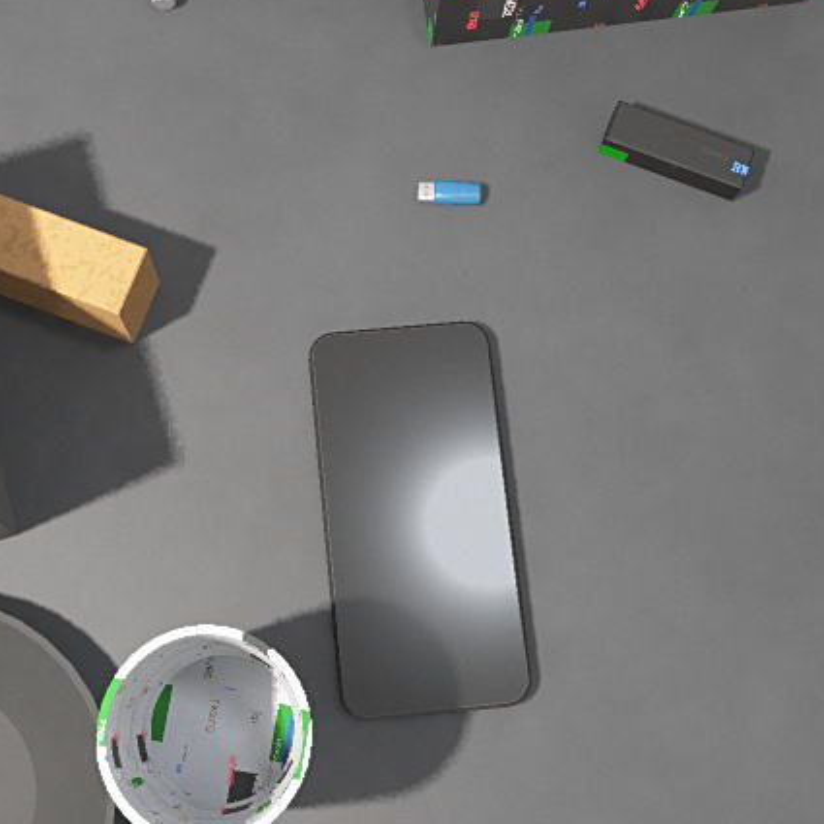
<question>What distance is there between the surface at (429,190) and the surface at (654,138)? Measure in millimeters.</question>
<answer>97</answer>
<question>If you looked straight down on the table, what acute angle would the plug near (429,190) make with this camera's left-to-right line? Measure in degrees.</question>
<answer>2</answer>
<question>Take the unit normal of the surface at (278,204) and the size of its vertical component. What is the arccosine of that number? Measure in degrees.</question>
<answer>0</answer>
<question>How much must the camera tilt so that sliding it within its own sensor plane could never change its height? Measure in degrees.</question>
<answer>12</answer>
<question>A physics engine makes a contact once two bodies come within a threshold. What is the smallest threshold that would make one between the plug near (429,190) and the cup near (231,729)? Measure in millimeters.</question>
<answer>199</answer>
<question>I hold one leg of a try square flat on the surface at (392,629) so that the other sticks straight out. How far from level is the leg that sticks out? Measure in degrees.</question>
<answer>90</answer>
